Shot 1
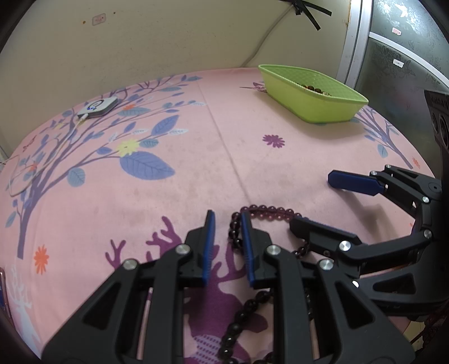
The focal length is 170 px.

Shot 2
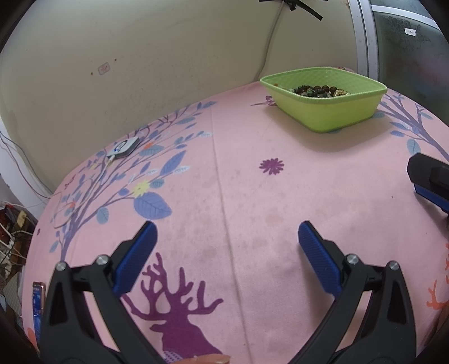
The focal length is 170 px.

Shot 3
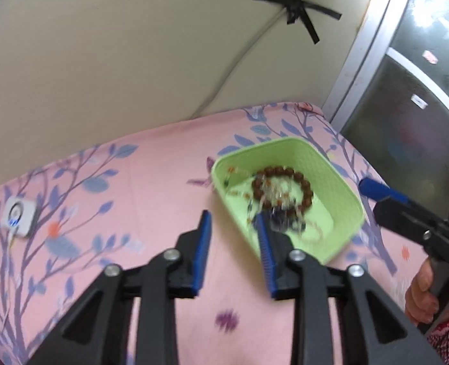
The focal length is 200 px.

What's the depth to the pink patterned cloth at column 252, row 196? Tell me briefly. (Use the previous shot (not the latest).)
Around 16.0 centimeters.
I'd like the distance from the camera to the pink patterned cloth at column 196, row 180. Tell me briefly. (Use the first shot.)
Roughly 15.5 centimeters from the viewpoint.
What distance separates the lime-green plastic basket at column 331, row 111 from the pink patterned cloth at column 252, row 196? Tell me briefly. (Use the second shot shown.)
About 13.4 centimeters, straight-line.
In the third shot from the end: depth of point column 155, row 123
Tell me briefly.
Close to 22.0 centimeters.
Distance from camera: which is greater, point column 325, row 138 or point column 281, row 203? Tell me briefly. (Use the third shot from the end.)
Probably point column 325, row 138.
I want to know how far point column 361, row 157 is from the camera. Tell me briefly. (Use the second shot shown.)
14.8 centimeters from the camera.
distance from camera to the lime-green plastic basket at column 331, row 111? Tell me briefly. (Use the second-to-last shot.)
Close to 16.1 centimeters.
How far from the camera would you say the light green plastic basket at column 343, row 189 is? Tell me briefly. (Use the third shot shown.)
Around 25.8 centimeters.
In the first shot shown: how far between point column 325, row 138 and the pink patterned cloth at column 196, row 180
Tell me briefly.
My estimate is 18.3 centimeters.
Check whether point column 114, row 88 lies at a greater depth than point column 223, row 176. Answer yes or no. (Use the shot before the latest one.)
yes
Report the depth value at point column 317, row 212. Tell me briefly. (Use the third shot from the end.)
13.4 centimeters or so.
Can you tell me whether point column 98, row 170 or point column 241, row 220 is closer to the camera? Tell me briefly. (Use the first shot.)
Point column 241, row 220 is closer to the camera.
